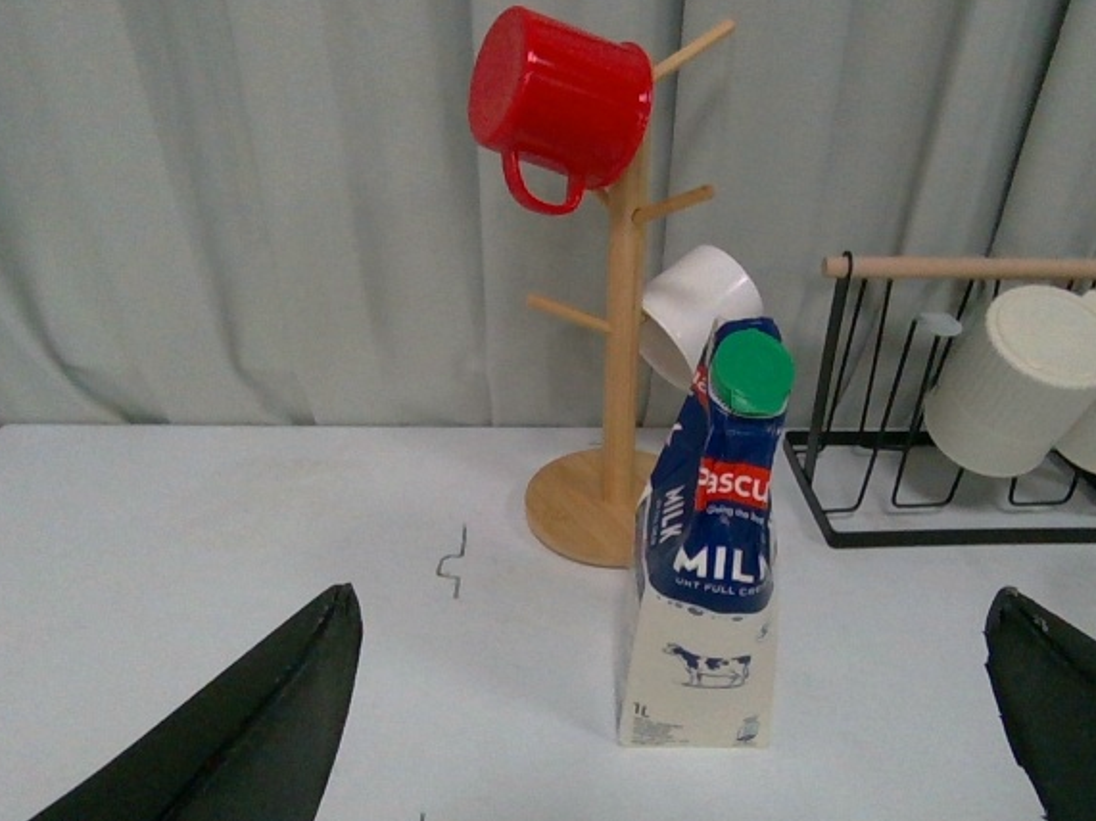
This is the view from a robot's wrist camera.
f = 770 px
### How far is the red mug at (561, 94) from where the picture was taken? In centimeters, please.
Close to 35.7 cm.

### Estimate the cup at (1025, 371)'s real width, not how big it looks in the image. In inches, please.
Approximately 3.0 in.

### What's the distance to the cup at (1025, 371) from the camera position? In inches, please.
Around 16.4 in.

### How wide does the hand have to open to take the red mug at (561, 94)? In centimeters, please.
I'd estimate 9.1 cm.

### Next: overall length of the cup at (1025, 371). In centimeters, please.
I'd guess 12.8 cm.

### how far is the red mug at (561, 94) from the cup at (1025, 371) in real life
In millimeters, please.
About 287 mm apart.

